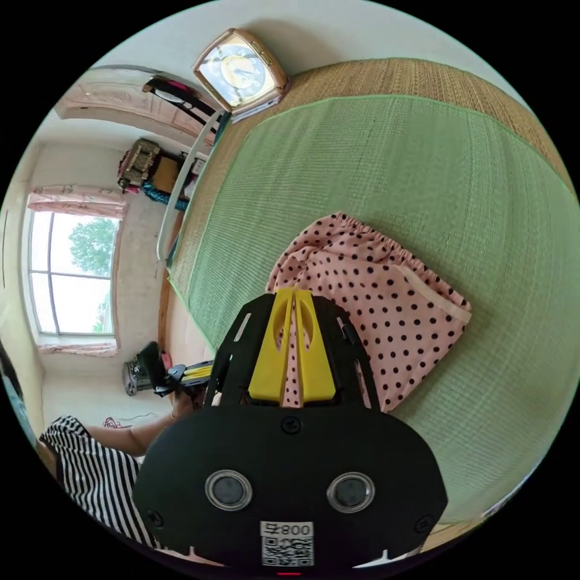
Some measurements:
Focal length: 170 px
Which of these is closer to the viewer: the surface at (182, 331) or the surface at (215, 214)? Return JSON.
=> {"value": "surface at (215, 214)"}
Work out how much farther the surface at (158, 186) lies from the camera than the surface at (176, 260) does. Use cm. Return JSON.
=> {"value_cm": 74.3}
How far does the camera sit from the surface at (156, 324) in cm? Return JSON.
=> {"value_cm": 317.7}
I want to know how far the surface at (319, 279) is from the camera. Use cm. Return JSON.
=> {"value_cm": 28.9}
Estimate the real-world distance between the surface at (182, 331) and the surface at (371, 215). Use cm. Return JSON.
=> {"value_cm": 329.7}
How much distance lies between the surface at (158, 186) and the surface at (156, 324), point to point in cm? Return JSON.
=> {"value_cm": 302.2}
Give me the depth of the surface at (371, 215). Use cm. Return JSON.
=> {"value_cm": 26.1}
